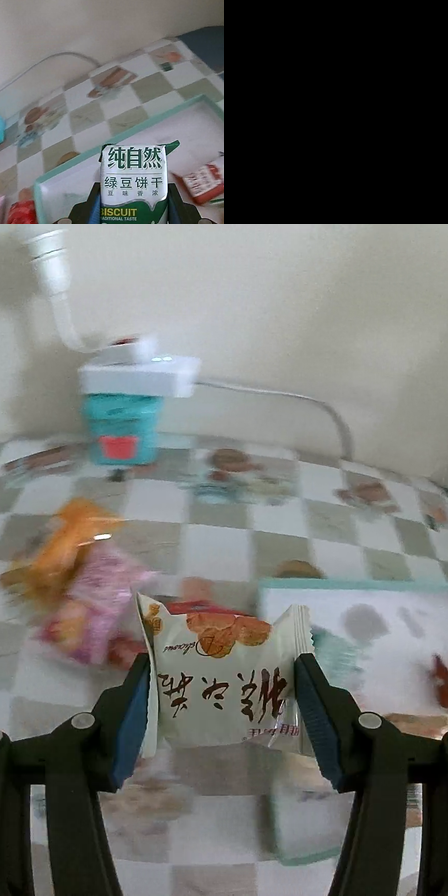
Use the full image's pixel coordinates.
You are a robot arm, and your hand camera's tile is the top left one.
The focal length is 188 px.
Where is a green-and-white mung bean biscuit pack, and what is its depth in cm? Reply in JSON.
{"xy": [133, 192], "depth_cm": 10.5}
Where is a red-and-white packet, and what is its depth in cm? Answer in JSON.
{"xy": [213, 178], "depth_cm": 19.9}
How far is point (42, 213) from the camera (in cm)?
23.0
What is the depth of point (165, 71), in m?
0.351
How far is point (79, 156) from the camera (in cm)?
25.7
